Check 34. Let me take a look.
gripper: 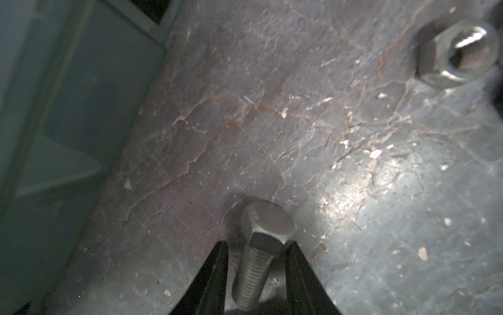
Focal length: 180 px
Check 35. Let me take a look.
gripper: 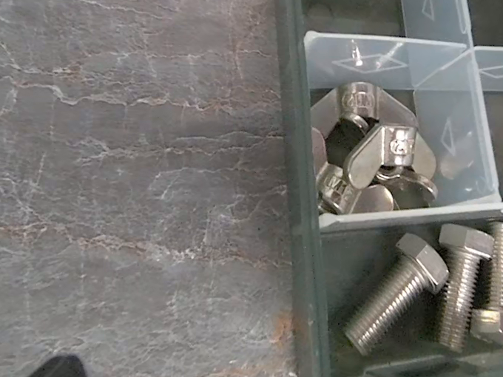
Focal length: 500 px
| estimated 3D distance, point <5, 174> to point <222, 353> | 4.3 inches. |
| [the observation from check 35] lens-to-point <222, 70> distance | 9.3 inches. |
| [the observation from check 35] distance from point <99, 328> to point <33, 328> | 0.9 inches. |
